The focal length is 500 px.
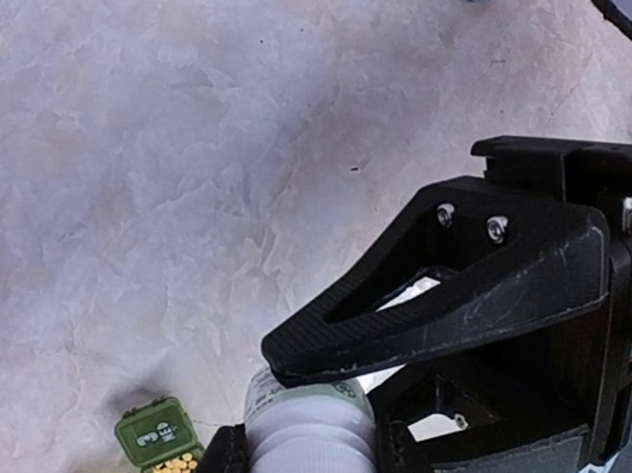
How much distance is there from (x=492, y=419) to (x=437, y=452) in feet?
0.071

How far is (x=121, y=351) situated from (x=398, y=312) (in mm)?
213

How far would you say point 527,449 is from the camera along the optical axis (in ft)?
0.360

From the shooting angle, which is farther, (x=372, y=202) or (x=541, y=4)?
(x=541, y=4)

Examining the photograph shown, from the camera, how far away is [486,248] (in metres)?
0.119

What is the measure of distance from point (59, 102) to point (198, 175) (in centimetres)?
9.9

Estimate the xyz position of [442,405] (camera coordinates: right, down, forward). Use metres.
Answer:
(0.040, 0.054, 0.148)

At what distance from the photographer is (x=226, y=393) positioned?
0.914 feet

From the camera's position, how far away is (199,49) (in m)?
0.292

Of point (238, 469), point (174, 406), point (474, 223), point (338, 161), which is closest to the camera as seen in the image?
point (238, 469)

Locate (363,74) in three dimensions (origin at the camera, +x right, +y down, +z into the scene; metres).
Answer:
(0.032, -0.108, 0.318)

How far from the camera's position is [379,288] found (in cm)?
12.6

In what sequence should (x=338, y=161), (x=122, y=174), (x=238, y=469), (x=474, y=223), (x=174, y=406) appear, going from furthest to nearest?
(x=338, y=161) → (x=122, y=174) → (x=174, y=406) → (x=474, y=223) → (x=238, y=469)

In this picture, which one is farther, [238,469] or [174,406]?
[174,406]

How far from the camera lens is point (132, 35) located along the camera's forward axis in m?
0.281

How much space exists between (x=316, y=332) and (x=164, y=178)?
0.201 metres

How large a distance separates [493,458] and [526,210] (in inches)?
2.40

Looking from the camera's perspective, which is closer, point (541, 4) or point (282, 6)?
point (282, 6)

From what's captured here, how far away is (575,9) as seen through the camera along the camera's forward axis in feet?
1.251

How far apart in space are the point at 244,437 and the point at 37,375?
22.2 centimetres

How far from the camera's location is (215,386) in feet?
0.911

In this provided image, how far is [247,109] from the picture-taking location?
296mm

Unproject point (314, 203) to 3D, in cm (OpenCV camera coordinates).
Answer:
(-0.1, -2.0, 30.2)
